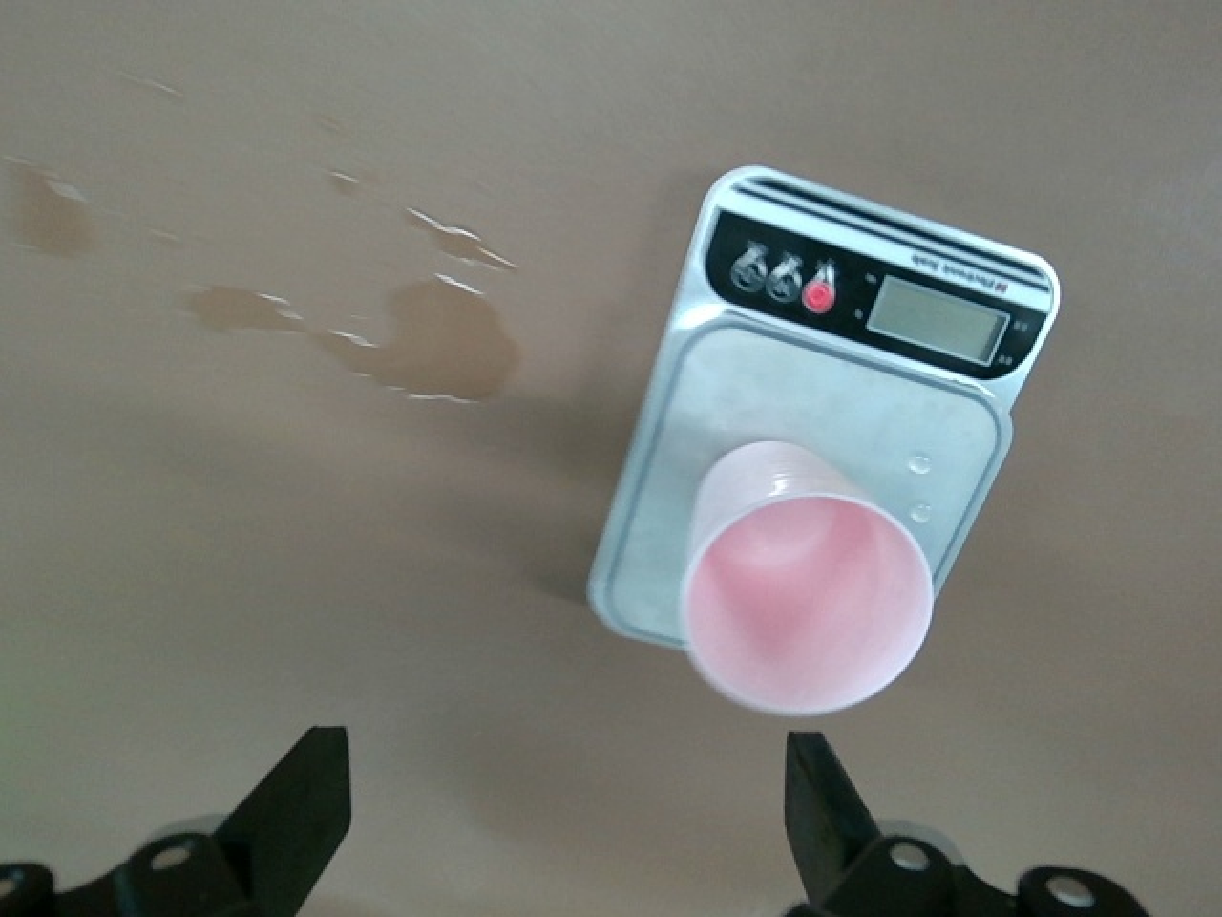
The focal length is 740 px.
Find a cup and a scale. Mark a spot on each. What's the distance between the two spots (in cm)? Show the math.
Cup: at (808, 583), depth: about 29.2 cm
Scale: at (842, 325), depth: about 29.1 cm
Gap in the image plane: about 10.3 cm
Depth gap = 29.2 - 29.1 = 0.1 cm
Distance = sqrt(gap in the image plane^2 + depth gap^2) = sqrt(10.3^2 + 0.1^2) = 10.3 cm
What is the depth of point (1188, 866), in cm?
41.5
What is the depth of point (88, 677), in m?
0.38
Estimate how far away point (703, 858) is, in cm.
41.6
